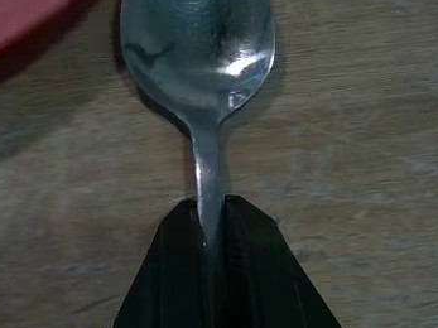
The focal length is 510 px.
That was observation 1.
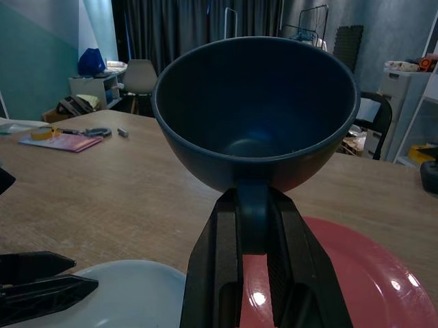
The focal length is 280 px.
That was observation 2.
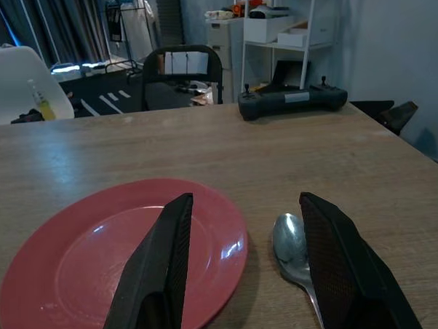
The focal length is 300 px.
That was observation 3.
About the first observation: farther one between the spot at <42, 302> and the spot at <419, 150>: The spot at <419, 150>.
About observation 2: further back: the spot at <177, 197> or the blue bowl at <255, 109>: The spot at <177, 197>.
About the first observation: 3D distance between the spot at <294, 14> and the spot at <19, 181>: 8.2cm.
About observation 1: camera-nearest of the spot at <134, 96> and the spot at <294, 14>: The spot at <134, 96>.
